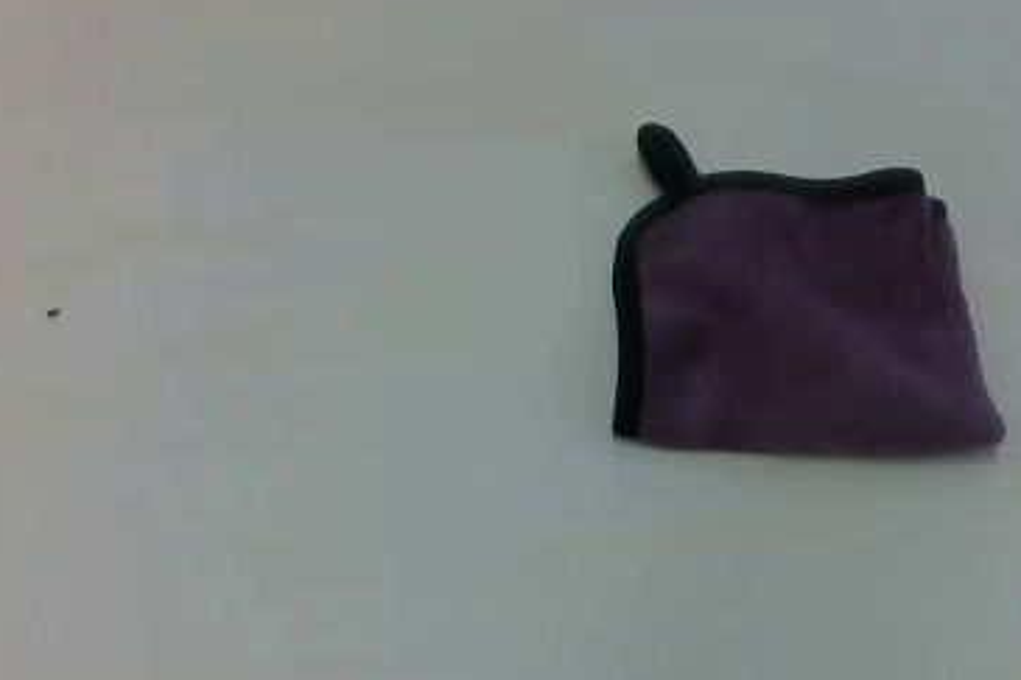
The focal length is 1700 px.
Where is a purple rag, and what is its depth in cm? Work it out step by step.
Position in the image: (807, 312)
Edge pixels: (612, 284), (967, 303)
Apparent size = √((967 − 612)² + (303 − 284)²) = 356 px
Physical size ≈ 12.1 cm
Distance from the camera = focal length × physical size / apparent size = 1700 × 12.1 / 356 = 57.8 cm
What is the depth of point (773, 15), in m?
0.662
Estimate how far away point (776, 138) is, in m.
0.631
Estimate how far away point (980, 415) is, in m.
0.558
